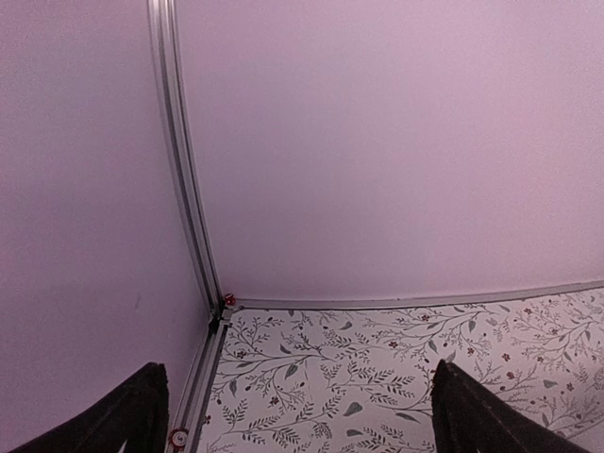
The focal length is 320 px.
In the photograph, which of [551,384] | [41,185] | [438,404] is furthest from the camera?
[551,384]

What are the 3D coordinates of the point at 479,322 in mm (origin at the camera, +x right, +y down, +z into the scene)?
(347, 192, 531)

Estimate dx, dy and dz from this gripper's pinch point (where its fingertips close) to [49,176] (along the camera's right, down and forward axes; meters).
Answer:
(-0.223, -0.092, 0.132)

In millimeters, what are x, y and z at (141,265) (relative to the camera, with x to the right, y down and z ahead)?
(-209, 57, 389)

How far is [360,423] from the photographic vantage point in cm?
39.2

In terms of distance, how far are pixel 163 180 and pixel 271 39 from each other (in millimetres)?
259

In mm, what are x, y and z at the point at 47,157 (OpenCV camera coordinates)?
(-223, -58, 221)

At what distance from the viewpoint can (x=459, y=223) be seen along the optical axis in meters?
0.53

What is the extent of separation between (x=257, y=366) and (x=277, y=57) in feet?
1.56

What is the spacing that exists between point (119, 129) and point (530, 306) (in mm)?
789

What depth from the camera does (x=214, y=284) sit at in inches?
24.19

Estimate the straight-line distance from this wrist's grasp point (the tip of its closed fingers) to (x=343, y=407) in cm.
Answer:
39.6

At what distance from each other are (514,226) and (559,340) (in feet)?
0.82

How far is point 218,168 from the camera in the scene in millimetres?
502

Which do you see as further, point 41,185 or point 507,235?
point 507,235

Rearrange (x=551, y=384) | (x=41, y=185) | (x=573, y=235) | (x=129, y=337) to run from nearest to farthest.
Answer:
1. (x=41, y=185)
2. (x=129, y=337)
3. (x=551, y=384)
4. (x=573, y=235)

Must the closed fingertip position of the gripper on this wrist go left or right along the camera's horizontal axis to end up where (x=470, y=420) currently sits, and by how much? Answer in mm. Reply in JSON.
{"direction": "right", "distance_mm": 45}

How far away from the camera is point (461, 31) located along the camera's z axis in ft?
1.22

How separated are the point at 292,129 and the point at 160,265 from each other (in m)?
0.28

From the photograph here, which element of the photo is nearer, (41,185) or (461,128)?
(41,185)

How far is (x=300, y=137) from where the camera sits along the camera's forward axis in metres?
0.47

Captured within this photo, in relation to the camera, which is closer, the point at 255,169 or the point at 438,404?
the point at 438,404

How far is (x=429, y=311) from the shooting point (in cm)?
56.8

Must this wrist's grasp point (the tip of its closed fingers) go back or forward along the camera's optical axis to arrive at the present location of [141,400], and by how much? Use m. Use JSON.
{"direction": "back", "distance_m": 0.020}

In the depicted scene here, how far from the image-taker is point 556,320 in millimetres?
498

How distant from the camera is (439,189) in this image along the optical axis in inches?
19.62

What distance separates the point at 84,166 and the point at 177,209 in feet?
0.77
